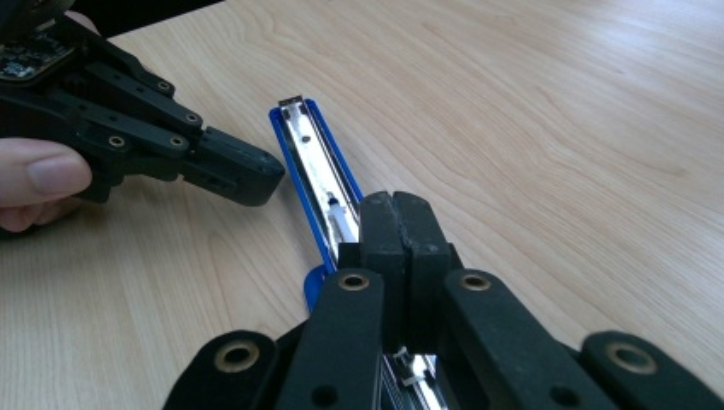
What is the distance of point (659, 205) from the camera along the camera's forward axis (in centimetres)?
18.6

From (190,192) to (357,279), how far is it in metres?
0.17

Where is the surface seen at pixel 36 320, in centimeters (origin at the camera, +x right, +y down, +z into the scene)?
(-14.9, 5.3, 16.9)

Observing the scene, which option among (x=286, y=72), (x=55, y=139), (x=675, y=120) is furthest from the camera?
(x=286, y=72)

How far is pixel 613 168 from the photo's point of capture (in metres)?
0.20

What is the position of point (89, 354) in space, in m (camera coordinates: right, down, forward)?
(-0.116, 0.064, 0.158)

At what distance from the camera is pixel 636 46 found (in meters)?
0.27

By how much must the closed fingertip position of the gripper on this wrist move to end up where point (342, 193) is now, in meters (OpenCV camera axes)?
(-0.017, -0.011, 0.049)

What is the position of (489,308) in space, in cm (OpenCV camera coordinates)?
(2.2, 1.8, 6.4)

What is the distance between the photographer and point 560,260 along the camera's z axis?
17.1 centimetres

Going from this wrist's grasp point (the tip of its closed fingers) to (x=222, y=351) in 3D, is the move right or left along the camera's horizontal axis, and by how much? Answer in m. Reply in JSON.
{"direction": "left", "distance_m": 0.030}

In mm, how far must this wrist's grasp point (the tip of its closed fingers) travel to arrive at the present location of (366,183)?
97

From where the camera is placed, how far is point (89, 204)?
0.21m

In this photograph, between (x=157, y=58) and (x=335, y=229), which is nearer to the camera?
(x=335, y=229)

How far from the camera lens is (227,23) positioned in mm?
335

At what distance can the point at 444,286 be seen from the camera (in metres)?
0.07

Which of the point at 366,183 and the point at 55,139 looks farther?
the point at 366,183

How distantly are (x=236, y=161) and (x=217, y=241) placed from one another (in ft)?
0.16

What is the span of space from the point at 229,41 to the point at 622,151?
300 millimetres

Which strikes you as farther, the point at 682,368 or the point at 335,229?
the point at 335,229

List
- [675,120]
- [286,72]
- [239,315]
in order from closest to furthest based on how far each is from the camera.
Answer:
[239,315] → [675,120] → [286,72]

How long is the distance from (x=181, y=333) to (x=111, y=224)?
0.08 meters

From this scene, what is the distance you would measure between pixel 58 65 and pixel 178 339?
0.12m

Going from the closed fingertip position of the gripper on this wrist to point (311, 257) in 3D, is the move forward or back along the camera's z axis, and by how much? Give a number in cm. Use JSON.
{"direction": "forward", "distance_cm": 6.8}

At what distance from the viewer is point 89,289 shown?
0.581 feet

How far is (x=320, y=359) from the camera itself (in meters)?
0.05

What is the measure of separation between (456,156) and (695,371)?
0.453 feet
